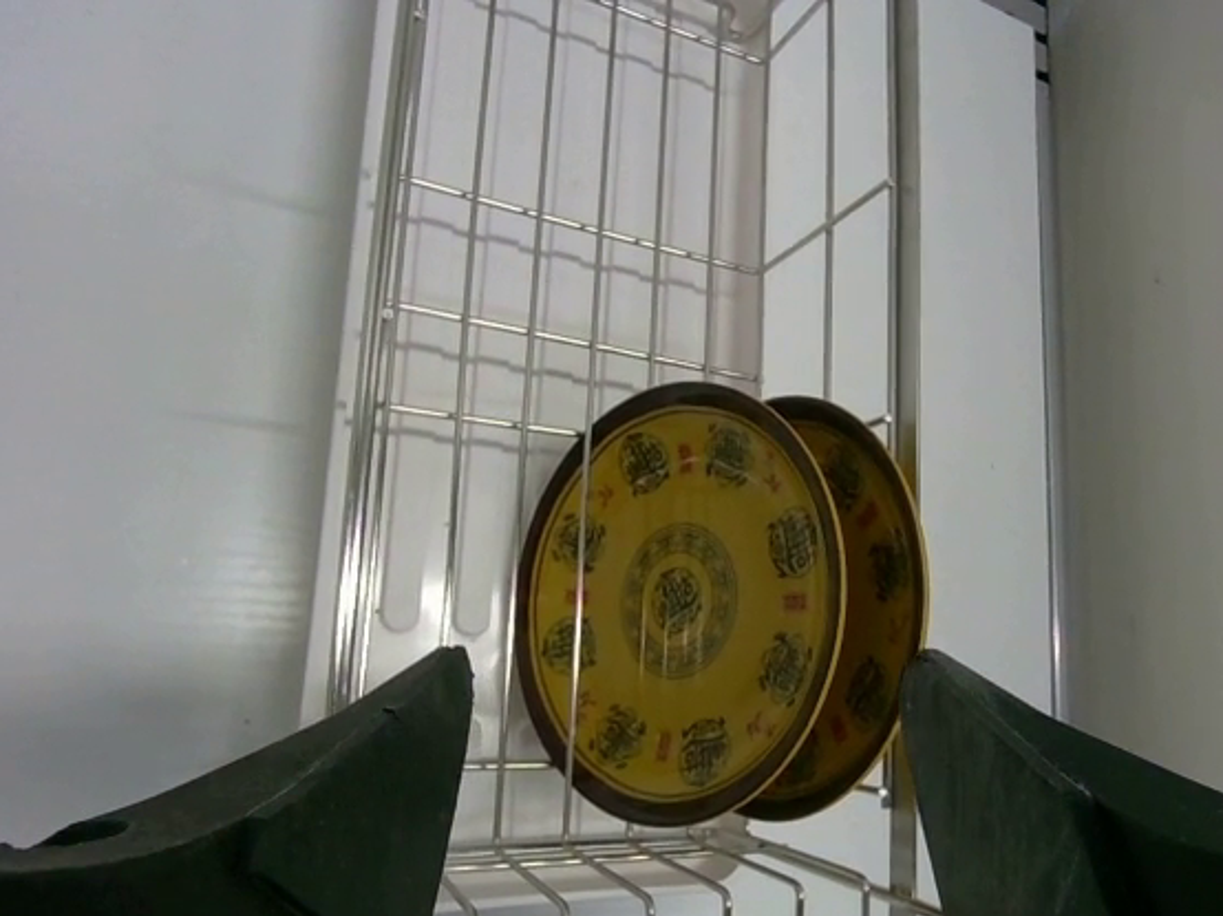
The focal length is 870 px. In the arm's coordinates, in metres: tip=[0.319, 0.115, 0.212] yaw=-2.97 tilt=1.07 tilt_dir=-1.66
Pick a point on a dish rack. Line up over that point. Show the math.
Dish rack: at (639, 193)
Going straight down, the gripper lands at: (451, 675)
Gap right in the image ≈ 0.079 m
Gap up in the image ≈ 0.229 m
Image right, in the arm's axes = (cos(yaw), sin(yaw)) = (cos(-2.97), sin(-2.97)) = (-0.985, -0.171)
Image up, in the arm's axes = (-sin(yaw), cos(yaw)) = (0.171, -0.985)
Move = gap right × image right + gap up × image up = 0.079 × (-0.985, -0.171) + 0.229 × (0.171, -0.985) = (-0.039, -0.239) m
Goal = tip + move = (0.319, 0.115) + (-0.039, -0.239) = (0.280, -0.124) m
Distance to move = √((-0.039)² + (-0.239)²) = 0.242 m
Lined up before the move (within 0.02 m)? 0.242 ≥ 0.02, so no
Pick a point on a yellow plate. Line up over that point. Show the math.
Yellow plate: at (703, 630)
Going straight down, the gripper lands at: (451, 675)
Gap right in the image ≈ 0.070 m
Gap up in the image ≈ 0.015 m
Image right, in the arm's axes = (cos(yaw), sin(yaw)) = (cos(-2.97), sin(-2.97)) = (-0.985, -0.171)
Image up, in the arm's axes = (-sin(yaw), cos(yaw)) = (0.171, -0.985)
Move = gap right × image right + gap up × image up = 0.070 × (-0.985, -0.171) + 0.015 × (0.171, -0.985) = (-0.066, -0.027) m
Goal = tip + move = (0.319, 0.115) + (-0.066, -0.027) = (0.253, 0.088) m
Distance to move = √((-0.066)² + (-0.027)²) = 0.071 m
Lined up before the move (within 0.02 m)? 0.071 ≥ 0.02, so no
